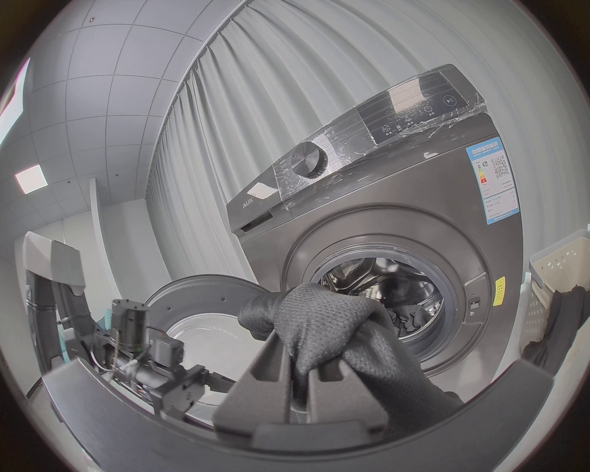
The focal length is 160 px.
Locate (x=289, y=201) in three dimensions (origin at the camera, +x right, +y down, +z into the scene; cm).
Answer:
(-1.2, -6.7, 31.0)

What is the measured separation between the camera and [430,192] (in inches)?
7.12

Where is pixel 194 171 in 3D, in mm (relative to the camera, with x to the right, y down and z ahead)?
(-1053, -666, 1420)

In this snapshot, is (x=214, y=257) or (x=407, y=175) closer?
(x=407, y=175)

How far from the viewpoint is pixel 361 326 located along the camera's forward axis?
6.4 cm

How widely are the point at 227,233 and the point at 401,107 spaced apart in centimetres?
138.1

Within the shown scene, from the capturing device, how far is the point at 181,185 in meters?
1.665

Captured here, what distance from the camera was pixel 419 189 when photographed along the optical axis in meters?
0.188

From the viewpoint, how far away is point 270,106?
86.2 cm

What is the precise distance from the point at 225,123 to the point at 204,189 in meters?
0.637

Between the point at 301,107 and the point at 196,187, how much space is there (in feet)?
4.240

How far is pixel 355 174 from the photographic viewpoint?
23.1 cm

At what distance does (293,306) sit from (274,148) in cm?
102.6

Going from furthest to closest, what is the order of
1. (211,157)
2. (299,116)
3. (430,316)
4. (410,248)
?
1. (211,157)
2. (299,116)
3. (430,316)
4. (410,248)

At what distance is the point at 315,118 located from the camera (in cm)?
77.7

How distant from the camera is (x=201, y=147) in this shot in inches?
50.10

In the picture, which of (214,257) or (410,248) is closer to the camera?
(410,248)

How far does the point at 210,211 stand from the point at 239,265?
22.70 inches

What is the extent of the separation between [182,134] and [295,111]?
64.47 inches

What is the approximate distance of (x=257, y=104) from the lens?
34.06 inches

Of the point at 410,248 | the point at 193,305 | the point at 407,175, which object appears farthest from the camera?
the point at 193,305

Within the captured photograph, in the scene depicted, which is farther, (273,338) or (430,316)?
(430,316)

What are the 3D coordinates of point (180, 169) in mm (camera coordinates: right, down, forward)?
(-1409, -815, 1608)
